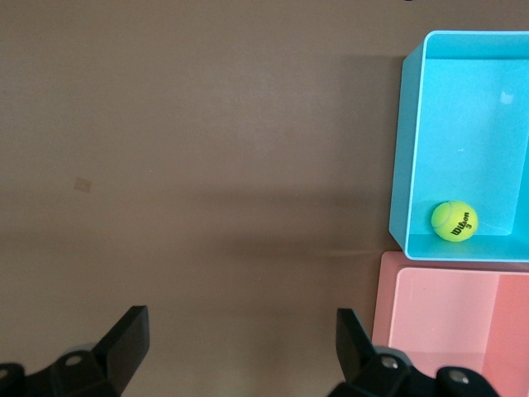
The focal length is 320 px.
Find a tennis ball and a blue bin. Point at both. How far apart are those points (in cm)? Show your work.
Tennis ball: pixel (455, 221), depth ≈ 50.9 cm
Blue bin: pixel (407, 149), depth ≈ 47.9 cm
Gap in the image plane ≈ 14.2 cm
Depth gap = 50.9 − 47.9 = 3.0 cm
Distance = √(gap in the image plane² + depth gap²) = √(14.2² + 3.0²) = 14.5 cm
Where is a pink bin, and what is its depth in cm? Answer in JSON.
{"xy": [463, 322], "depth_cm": 59.8}
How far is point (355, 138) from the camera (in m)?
0.547
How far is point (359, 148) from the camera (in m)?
0.549
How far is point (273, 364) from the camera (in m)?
0.631
